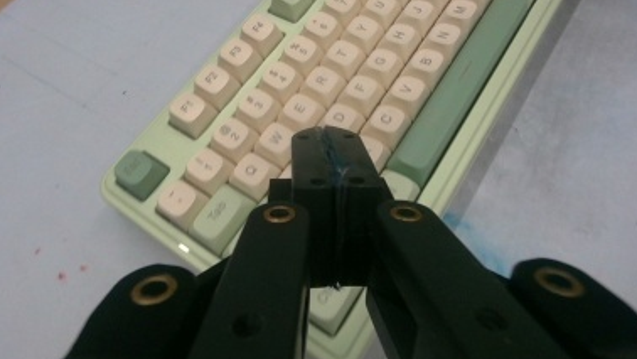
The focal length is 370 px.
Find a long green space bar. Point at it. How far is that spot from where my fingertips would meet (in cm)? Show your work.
Where the fingertips would meet: at (319, 166), depth ~ 10.8 cm
Long green space bar: at (415, 157), depth ~ 15.4 cm
Ahead = object depth - fingertip depth = 15.4 - 10.8 = 4.6 cm
Right of the fingertips ~ 4.2 cm
Down from the fingertips ~ -0.6 cm
Straight-line distance = sqrt(ahead**2 + right**2 + down**2) = sqrt(4.6**2 + 4.2**2 + (-0.6)**2) = 6.3 cm
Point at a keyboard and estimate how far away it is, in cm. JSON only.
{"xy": [386, 59], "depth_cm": 17.7}
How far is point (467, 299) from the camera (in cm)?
5.6
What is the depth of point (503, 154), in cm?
17.8
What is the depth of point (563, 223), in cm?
16.0
